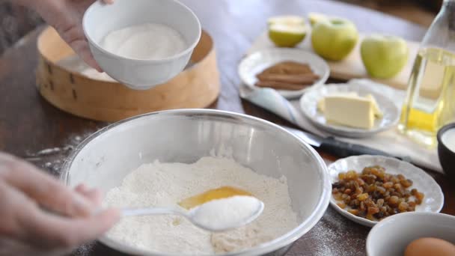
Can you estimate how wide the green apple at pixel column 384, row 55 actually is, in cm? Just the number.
6.7

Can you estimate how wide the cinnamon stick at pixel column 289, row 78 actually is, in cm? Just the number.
1.2

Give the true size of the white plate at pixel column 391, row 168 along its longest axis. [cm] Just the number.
13.2

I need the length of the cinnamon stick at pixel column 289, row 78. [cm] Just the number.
8.6

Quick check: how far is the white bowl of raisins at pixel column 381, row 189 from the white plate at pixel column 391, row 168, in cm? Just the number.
6.8

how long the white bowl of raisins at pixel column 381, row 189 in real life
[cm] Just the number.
12.4

